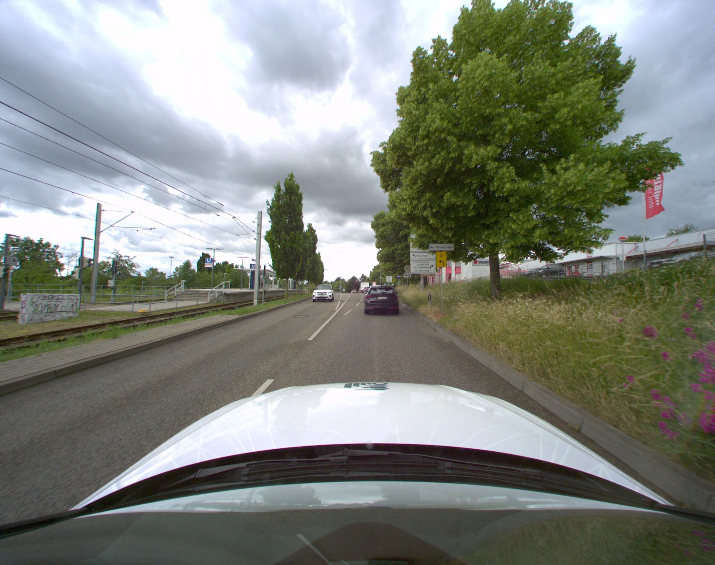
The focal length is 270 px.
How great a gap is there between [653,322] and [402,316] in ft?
29.4

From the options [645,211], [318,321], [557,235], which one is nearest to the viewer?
[557,235]

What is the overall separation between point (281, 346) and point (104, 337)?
533cm

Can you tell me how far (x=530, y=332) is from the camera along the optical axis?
15.0 ft

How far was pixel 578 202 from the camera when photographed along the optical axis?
21.6 ft

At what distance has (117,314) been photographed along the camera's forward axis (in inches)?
581

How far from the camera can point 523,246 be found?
8197 millimetres

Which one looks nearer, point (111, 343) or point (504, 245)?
point (111, 343)

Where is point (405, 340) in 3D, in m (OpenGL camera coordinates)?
(1.14, -1.57, -7.17)

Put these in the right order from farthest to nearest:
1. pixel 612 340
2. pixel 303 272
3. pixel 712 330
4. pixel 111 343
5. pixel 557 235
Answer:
pixel 303 272 > pixel 557 235 > pixel 111 343 > pixel 712 330 > pixel 612 340

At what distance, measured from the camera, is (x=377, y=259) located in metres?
28.9

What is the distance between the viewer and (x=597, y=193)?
6257 millimetres

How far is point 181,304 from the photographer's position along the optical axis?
20034 millimetres

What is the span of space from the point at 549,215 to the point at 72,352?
11.8 metres

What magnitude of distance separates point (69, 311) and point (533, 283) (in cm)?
2258

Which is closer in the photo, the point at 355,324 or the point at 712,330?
the point at 712,330

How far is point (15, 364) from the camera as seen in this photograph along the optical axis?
4.67m

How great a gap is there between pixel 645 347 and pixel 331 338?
603 centimetres

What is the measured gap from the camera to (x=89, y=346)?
5930 mm

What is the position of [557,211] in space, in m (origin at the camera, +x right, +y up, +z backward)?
(5.40, 1.89, -7.40)

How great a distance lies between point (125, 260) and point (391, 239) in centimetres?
6444

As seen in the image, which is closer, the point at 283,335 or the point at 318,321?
the point at 283,335

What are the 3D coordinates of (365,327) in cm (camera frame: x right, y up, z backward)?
(10, -160, -925)
